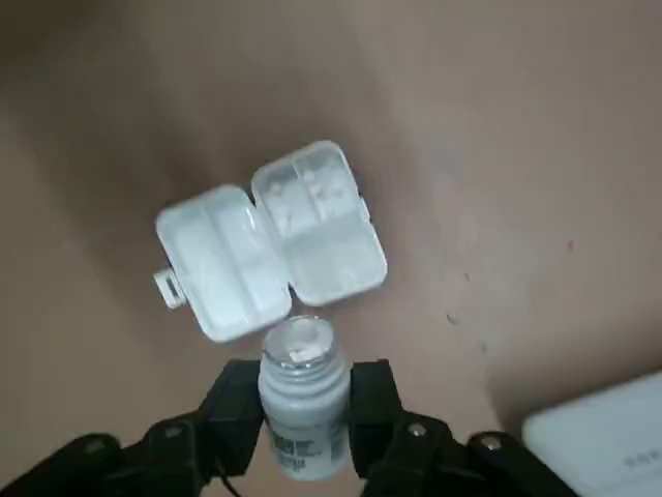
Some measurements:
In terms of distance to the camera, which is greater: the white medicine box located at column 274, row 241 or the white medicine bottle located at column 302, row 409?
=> The white medicine box is more distant.
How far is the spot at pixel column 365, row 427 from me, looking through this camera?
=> Depth: 4.3 inches.
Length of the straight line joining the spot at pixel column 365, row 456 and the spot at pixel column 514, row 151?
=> That's roughly 9.9 inches.
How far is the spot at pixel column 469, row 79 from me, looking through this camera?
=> About 11.1 inches.
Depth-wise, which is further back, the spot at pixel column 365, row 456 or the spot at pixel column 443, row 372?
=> The spot at pixel column 443, row 372 is further away.
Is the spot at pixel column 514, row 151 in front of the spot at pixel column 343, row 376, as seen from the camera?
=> no
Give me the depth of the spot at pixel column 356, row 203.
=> Estimated at 11.2 inches.
